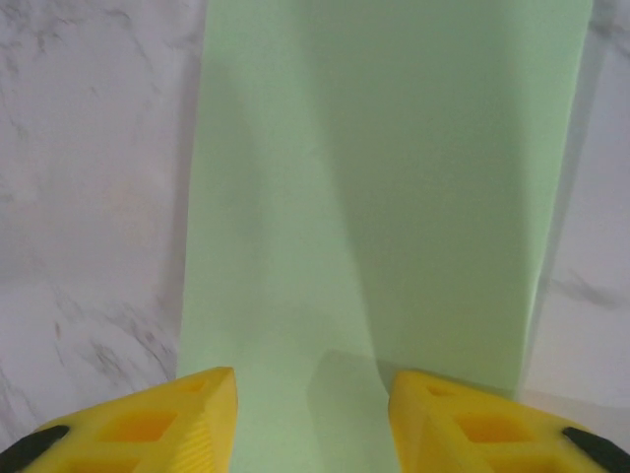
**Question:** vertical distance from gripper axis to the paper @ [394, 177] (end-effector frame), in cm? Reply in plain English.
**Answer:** In the end effector frame, the vertical misalignment between the approach axis and the paper is 4.8cm up.

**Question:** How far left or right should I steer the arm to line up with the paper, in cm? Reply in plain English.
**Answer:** The side-to-side move that centers the gripper on the paper is 1.7cm to the right.

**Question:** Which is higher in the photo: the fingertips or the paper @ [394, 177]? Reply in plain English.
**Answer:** In the photo, the paper @ [394, 177] appears higher than the fingertips.

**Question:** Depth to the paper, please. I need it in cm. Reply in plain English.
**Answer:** The z-distance from the camera to the paper is 8.8cm.

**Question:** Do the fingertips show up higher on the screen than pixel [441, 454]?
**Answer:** Yes.

